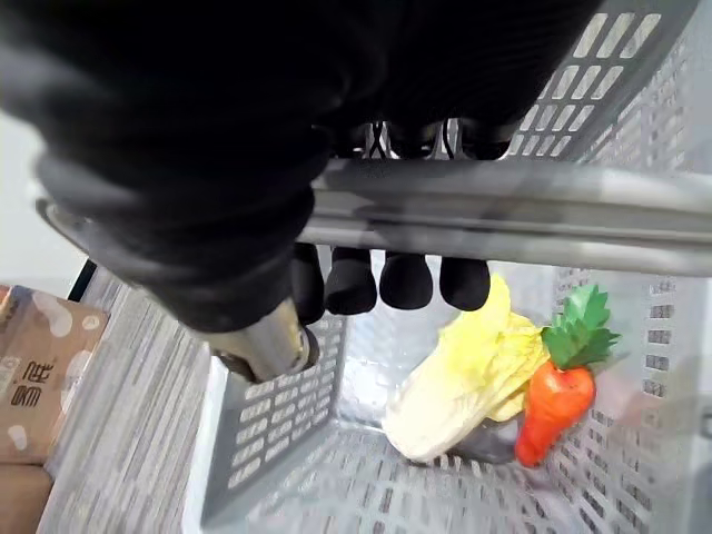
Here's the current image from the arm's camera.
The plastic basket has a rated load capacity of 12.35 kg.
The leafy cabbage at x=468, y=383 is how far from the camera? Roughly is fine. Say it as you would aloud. Thirty centimetres
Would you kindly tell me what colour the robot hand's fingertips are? The fingertips are black.
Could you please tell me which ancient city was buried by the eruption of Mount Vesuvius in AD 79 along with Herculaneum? The city was Pompeii.
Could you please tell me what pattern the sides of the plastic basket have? The sides have rows of small rectangular slots.
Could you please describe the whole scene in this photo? A robot hand is at a plastic basket that holds a napa cabbage and a carrot with a leafy top. Some brown cardboard is visible off to the left, resting on a nearby surface.
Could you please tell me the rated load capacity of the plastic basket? 12.35 kg
